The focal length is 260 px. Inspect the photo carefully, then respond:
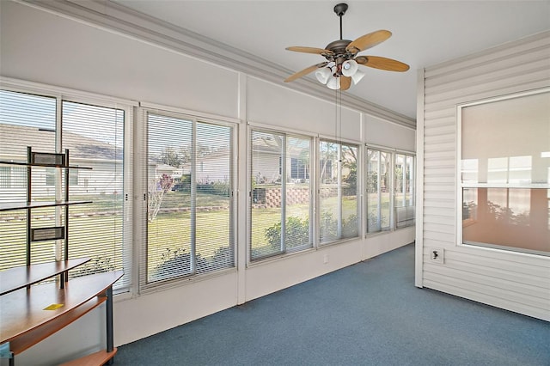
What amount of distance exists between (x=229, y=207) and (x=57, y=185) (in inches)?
62.9

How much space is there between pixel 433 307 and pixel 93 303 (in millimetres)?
3486

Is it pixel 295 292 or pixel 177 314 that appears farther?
pixel 295 292

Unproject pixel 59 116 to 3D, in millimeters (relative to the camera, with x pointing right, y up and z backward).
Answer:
(-1716, 531, -2094)

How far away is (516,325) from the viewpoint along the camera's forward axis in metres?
2.73

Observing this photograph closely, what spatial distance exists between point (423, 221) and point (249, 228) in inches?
95.4

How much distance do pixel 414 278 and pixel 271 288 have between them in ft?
7.22

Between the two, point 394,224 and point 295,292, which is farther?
point 394,224

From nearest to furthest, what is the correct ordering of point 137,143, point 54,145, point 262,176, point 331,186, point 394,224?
1. point 54,145
2. point 137,143
3. point 262,176
4. point 331,186
5. point 394,224

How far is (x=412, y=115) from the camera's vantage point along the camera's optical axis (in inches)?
239

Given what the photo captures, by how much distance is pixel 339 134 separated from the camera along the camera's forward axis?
4.45 meters

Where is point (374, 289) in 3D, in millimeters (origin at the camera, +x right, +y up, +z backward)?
(1360, -1466, -3598)

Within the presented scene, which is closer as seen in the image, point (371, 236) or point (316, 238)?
point (316, 238)

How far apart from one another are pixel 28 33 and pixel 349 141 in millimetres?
4154

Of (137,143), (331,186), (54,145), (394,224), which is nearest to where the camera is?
(54,145)

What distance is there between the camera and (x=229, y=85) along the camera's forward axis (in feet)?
10.1

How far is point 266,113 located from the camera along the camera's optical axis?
3.45 m

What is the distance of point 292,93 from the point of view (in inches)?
148

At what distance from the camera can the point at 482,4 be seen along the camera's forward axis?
233cm

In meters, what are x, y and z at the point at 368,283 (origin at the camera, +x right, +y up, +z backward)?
(1.36, -1.46, -3.84)

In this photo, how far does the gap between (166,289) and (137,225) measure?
0.70 m

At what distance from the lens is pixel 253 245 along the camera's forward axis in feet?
11.0

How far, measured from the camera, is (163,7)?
237 cm
